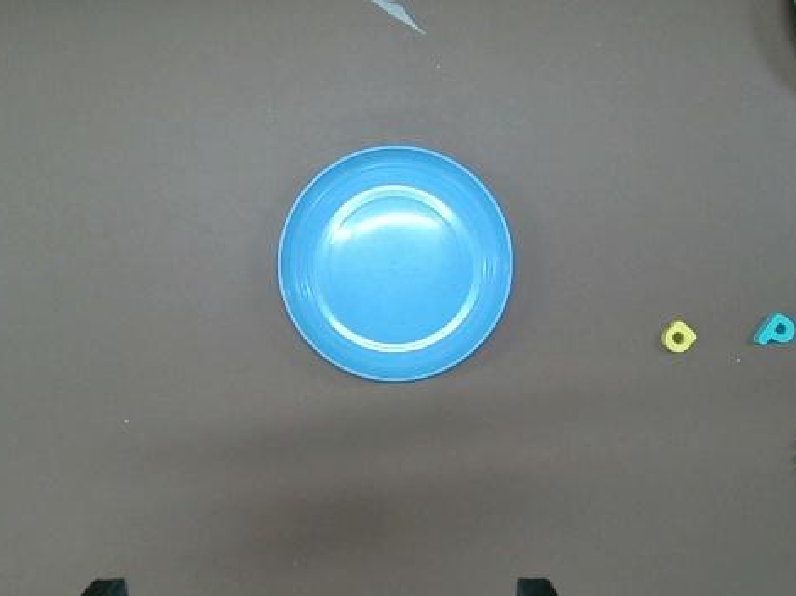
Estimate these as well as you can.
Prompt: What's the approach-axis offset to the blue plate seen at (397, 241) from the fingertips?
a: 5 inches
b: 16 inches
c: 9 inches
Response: b

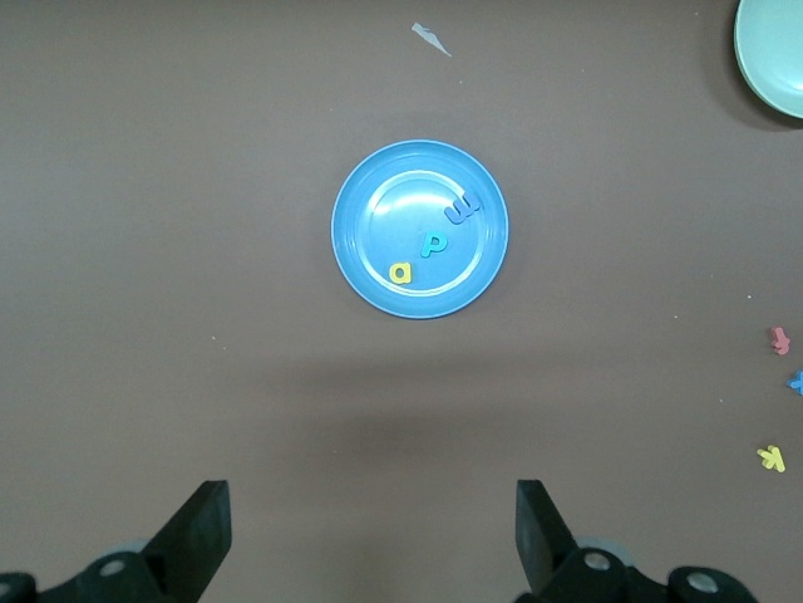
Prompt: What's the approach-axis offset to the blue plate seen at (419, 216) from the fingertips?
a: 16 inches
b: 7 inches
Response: a

